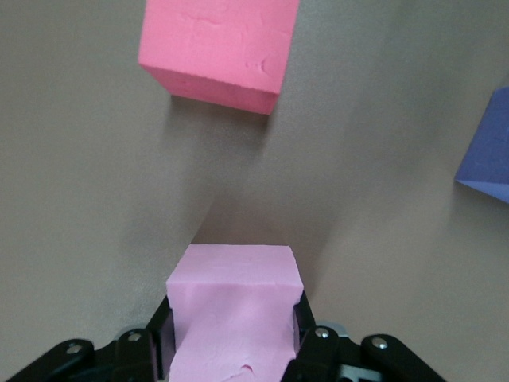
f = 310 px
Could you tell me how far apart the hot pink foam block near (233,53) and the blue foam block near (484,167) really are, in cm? 15.3 cm.
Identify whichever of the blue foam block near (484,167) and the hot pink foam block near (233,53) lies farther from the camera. The blue foam block.
